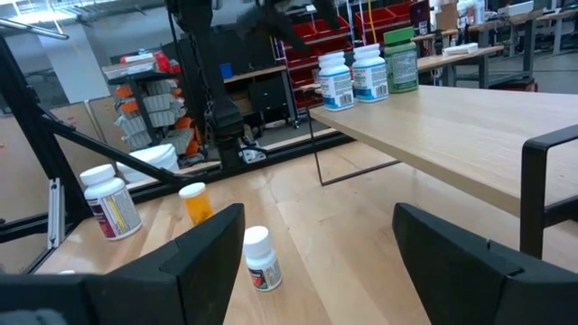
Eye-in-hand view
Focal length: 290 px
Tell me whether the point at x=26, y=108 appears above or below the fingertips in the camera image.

In the camera image, the point at x=26, y=108 is above the fingertips.

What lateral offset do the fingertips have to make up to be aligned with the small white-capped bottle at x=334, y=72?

Probably 5.2 cm to the right.

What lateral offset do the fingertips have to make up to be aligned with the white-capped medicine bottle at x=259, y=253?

Probably 4.4 cm to the left.

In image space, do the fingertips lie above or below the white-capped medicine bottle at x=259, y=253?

In the frame, the fingertips are above the white-capped medicine bottle at x=259, y=253.

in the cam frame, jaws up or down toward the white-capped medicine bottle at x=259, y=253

Move the hand down.

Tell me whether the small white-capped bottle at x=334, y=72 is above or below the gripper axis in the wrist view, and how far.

Shift 3.1 cm up to line up.

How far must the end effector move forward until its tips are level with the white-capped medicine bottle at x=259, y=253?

Around 16.2 cm forward.

